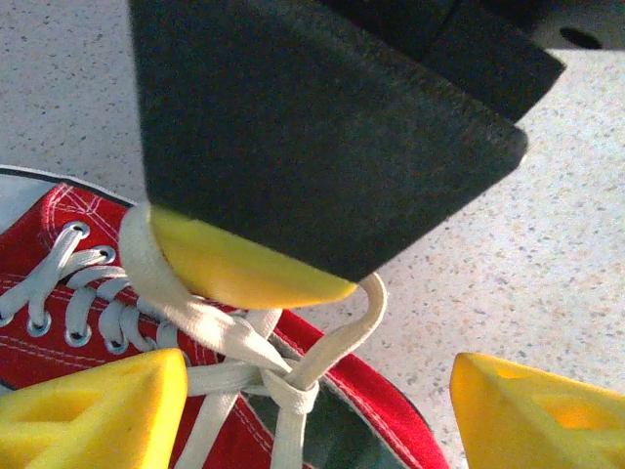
Which way sideways should the eyelet located at x=35, y=331 move so that it sits halfway across the photo horizontally?
Answer: right
Which way, left or right, should the eyelet located at x=35, y=331 be dragged across the image to reach the red canvas shoe located at x=289, y=401?
Answer: right
With a forward move of 7.6 cm, do the fingertips end up beyond where they'd be level with the eyelet located at x=35, y=331?
Answer: Yes.
